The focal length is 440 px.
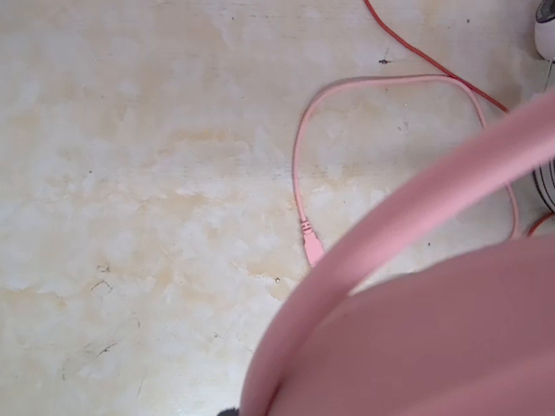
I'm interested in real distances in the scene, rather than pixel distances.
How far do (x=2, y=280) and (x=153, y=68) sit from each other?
200 mm

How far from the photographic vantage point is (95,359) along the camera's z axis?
34.8 cm

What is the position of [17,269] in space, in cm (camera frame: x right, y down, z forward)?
(-20.6, 4.5, 33.9)

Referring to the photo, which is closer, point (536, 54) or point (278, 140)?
point (278, 140)

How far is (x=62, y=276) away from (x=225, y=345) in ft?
0.465

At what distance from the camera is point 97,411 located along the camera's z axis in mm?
347

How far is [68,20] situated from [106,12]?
3.1 centimetres

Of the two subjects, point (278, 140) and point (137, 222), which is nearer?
point (137, 222)

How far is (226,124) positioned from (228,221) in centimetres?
7.7

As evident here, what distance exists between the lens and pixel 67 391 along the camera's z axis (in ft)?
1.126

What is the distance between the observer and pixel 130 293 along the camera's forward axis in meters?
0.355

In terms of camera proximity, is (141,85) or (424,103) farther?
(424,103)

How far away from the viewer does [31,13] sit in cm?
34.8

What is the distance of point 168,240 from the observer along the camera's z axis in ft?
1.189

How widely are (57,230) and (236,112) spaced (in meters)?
0.173

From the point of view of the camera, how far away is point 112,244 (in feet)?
1.161

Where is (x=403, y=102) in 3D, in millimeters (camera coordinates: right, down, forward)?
(113, -91, 406)

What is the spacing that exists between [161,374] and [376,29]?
1.105 feet

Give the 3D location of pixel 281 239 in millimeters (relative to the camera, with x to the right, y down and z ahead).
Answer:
(2, 24, 380)

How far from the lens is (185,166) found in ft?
1.205

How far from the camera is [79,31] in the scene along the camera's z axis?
1.164 feet
